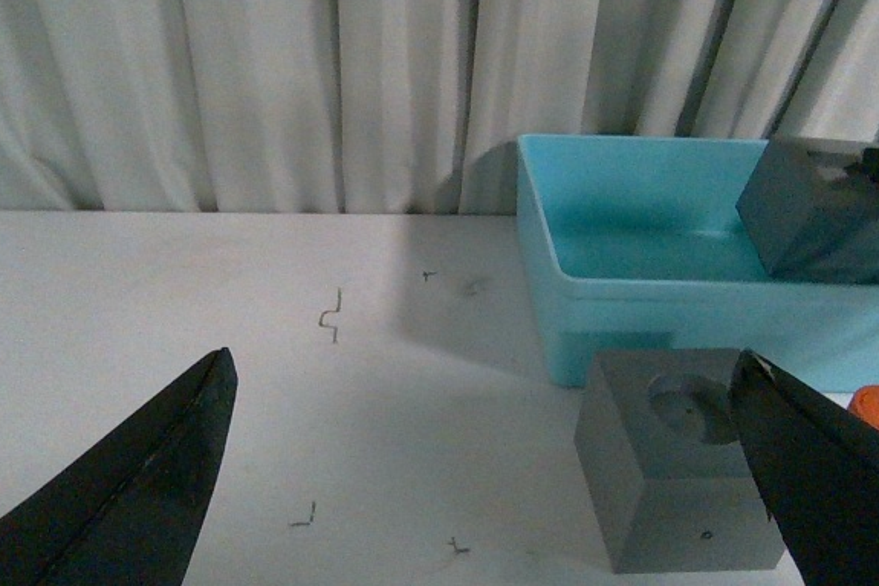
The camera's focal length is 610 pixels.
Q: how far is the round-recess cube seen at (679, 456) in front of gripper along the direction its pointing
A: Approximately 4.8 inches
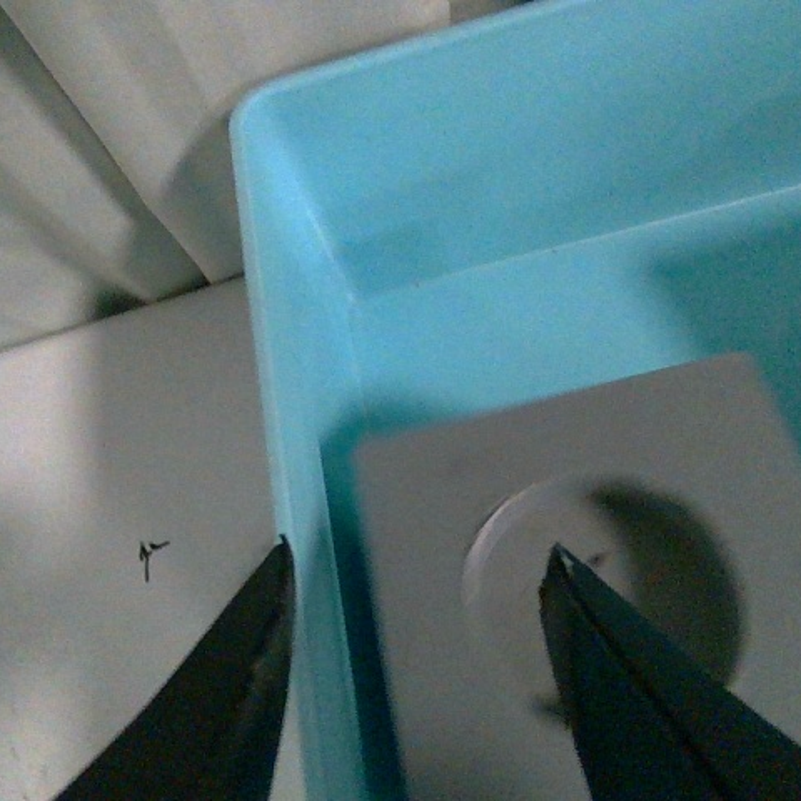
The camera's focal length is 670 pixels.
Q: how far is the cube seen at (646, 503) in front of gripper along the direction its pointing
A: Approximately 1.3 inches
